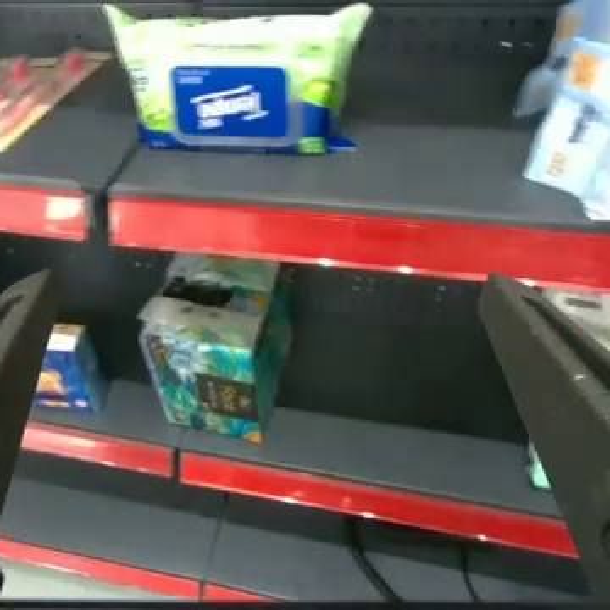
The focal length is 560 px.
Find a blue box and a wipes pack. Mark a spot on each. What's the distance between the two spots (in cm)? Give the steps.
Blue box: at (70, 388), depth ≈ 70.7 cm
Wipes pack: at (239, 78), depth ≈ 42.6 cm
Difference across the image ≈ 34.8 cm
Depth difference = 70.7 - 42.6 = 28.1 cm
Total distance = √(difference across the image² + depth difference²) = √(34.8² + 28.1²) = 44.7 cm
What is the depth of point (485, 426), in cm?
72.0
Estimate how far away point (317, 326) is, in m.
0.816
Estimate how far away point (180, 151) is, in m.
0.480
